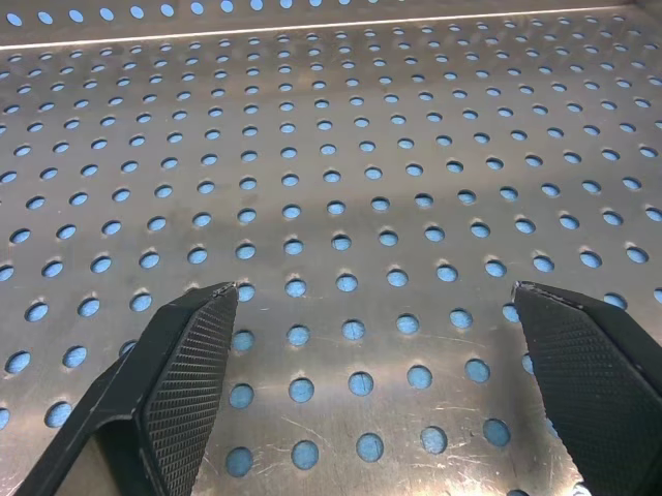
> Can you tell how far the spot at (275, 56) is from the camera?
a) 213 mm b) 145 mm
a
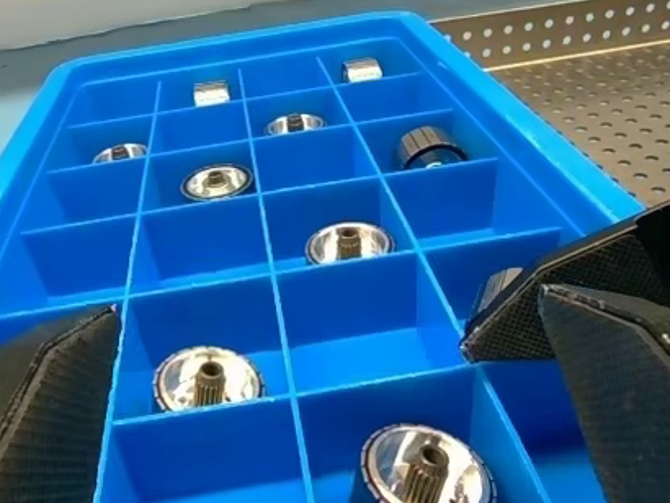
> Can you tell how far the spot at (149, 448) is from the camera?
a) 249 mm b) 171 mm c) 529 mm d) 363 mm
b
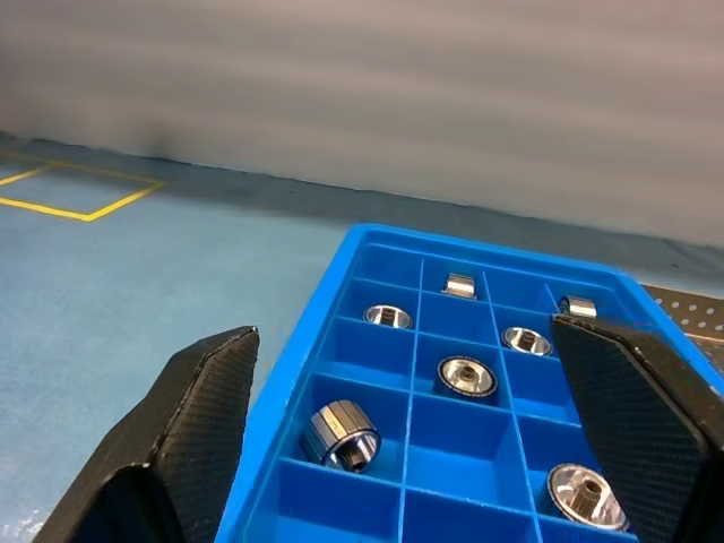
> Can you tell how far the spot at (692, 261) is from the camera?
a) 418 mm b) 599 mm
b
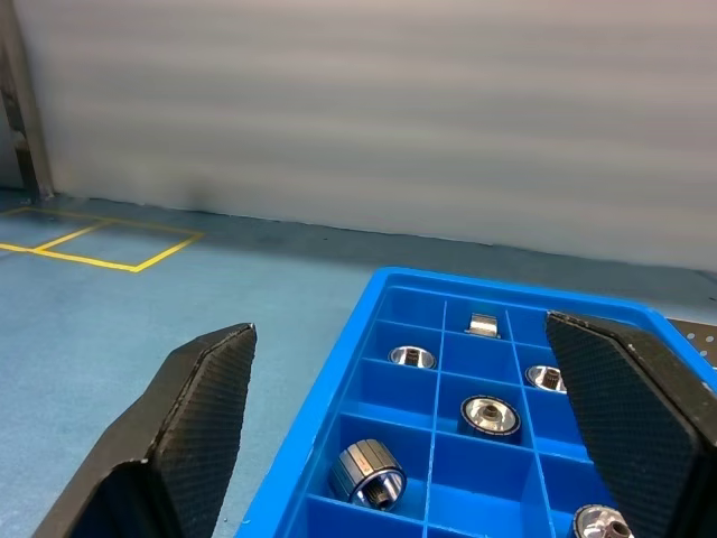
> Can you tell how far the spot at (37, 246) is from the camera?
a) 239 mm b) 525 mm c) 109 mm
b
